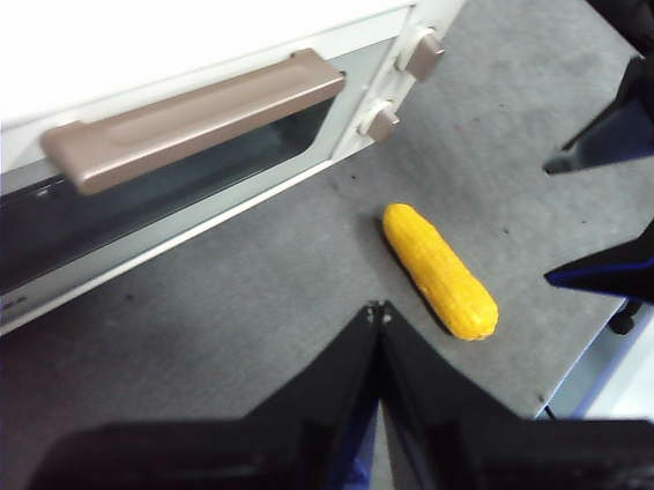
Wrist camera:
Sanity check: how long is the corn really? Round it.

That's around 5 in.

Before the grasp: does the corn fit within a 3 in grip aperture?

yes

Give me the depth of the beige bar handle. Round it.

The beige bar handle sits about 8 in away.

